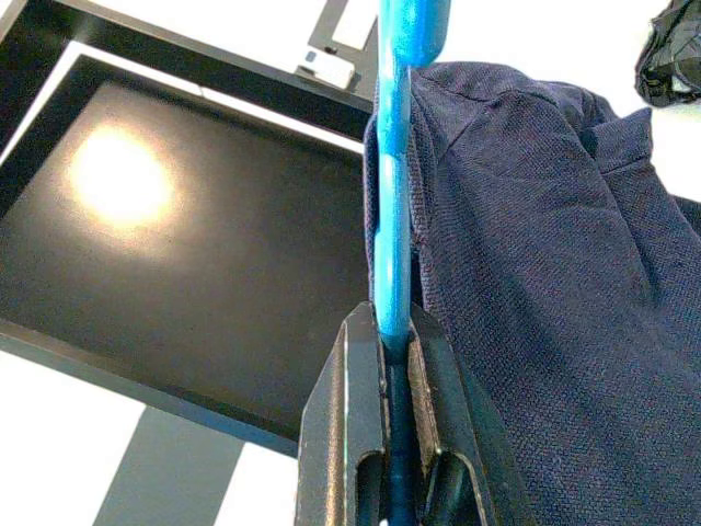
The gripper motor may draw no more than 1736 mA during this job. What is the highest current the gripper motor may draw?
The gripper motor may draw up to 1736 mA.
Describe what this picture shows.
A black gripper holds a blue bar beside hanging navy fabric, with a large dark framed panel on the left and a bright white background.
How far from the camera would you say the spot at (353, 376) is in mm? Just the number.
75
Q: distance between the spot at (512, 343) and the blue bar near (392, 231) in mm? Just the number.
53
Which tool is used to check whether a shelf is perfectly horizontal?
A spirit level
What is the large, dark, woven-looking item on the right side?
It is a piece of navy cloth that looks like a garment.
Is the distance from the camera to the spot at (512, 343) greater than the distance to the spot at (321, 468)?
yes
From this vantage point, how far off is the blue bar near (392, 231) in mm? Just the number.
81
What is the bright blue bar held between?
The black gripper jaws
